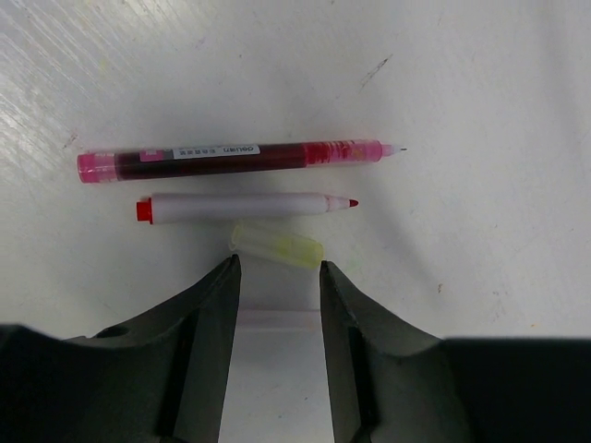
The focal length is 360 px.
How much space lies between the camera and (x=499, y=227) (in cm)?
20.2

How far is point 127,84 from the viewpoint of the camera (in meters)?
0.12

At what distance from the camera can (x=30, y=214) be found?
0.12 meters

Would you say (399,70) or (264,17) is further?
(399,70)

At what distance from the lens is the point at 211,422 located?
99mm

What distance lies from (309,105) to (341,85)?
0.59 inches

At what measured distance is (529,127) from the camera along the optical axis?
182mm

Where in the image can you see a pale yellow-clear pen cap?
(277, 247)

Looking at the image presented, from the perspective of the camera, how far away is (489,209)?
19.4cm

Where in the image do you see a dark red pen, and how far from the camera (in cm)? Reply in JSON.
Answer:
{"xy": [240, 160], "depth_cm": 13.3}

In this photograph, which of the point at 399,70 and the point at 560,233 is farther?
the point at 560,233

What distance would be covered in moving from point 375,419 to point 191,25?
120mm

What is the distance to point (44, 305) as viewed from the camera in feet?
0.43

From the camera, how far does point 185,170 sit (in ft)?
0.42

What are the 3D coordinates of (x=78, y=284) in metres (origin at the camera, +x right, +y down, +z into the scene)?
(-0.080, 0.023, 0.133)

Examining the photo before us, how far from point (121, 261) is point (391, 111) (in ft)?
0.41

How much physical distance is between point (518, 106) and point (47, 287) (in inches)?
8.62

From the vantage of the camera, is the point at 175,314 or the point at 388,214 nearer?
the point at 175,314

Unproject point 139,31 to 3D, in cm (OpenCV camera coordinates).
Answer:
(-4.8, -5.9, 11.0)
